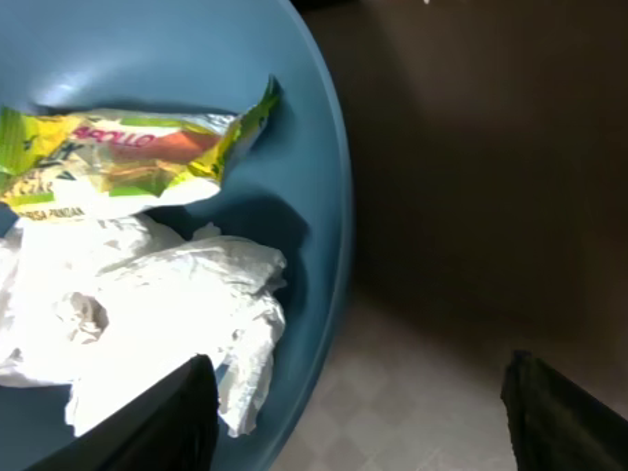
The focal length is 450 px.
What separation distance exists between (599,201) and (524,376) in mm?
76

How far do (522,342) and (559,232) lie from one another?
36mm

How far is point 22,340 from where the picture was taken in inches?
6.82

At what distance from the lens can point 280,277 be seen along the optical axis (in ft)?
0.487

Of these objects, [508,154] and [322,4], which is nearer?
[508,154]

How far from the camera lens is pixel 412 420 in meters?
0.142

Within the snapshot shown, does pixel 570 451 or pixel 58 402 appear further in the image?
pixel 58 402

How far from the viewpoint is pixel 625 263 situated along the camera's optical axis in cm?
12.5

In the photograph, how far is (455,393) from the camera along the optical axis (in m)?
0.138

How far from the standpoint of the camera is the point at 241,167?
0.171 metres

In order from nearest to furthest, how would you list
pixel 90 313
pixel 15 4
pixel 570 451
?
1. pixel 570 451
2. pixel 90 313
3. pixel 15 4

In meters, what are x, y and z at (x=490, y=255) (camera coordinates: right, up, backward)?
(0.057, -0.006, -0.140)

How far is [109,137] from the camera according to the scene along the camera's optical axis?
6.68 inches

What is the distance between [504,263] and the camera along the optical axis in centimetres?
13.8

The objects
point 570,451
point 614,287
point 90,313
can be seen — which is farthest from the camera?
point 90,313

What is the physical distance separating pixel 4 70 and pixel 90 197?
3.17 inches

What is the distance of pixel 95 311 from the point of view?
15.0cm

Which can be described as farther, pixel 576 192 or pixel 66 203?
pixel 66 203

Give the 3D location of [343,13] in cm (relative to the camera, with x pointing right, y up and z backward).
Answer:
(1.2, 8.7, -17.2)

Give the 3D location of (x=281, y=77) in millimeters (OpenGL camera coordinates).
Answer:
(-10, 50, -141)

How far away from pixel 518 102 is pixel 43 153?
17.8cm

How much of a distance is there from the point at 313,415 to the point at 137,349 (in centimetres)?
6.2

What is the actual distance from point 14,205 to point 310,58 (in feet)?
0.387
